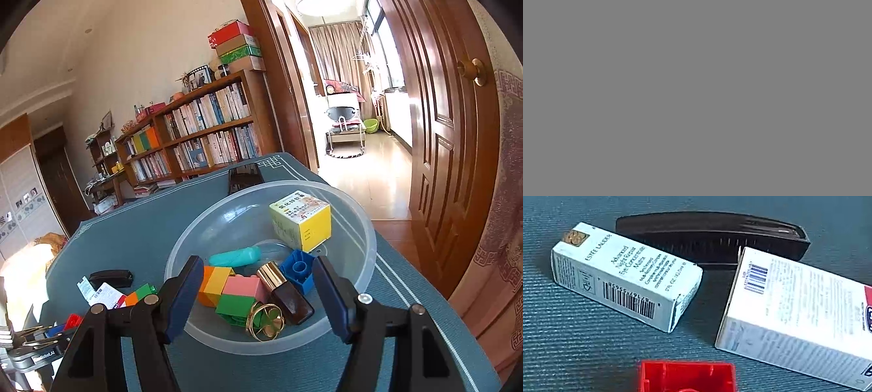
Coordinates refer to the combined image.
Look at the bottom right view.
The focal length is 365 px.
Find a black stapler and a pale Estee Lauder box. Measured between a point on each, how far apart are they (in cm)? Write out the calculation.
Black stapler: pixel (712, 231), depth ≈ 17.3 cm
Pale Estee Lauder box: pixel (623, 275), depth ≈ 15.1 cm
Offset across the image ≈ 4.6 cm
Depth offset = 17.3 − 15.1 = 2.2 cm
Total distance = √(offset across the image² + depth offset²) = √(4.6² + 2.2²) = 5.1 cm
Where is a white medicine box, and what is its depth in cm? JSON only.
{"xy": [800, 317], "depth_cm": 14.5}
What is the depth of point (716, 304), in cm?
17.7
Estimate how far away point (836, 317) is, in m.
0.147
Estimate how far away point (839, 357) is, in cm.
14.0
